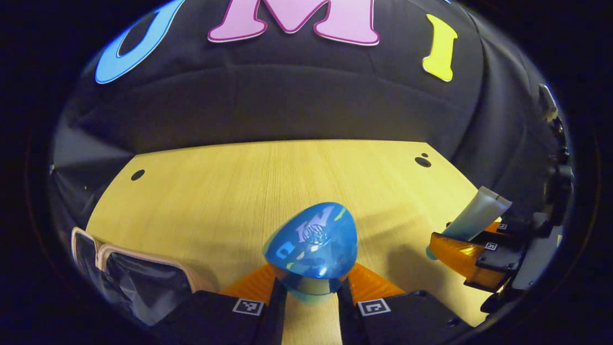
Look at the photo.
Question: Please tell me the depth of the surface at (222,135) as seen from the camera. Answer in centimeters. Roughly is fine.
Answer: 44 centimeters.

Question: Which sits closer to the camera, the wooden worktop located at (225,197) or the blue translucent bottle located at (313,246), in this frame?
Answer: The blue translucent bottle, I think.

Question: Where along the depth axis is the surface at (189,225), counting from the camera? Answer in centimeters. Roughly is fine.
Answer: I'd say 25 centimeters.

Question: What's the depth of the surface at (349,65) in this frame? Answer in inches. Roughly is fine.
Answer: The surface at (349,65) sits about 13 inches away.

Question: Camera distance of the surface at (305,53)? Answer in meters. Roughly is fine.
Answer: I'd say 0.29 meters.

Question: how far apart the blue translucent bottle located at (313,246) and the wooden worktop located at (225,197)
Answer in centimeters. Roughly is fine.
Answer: Just about 29 centimeters.

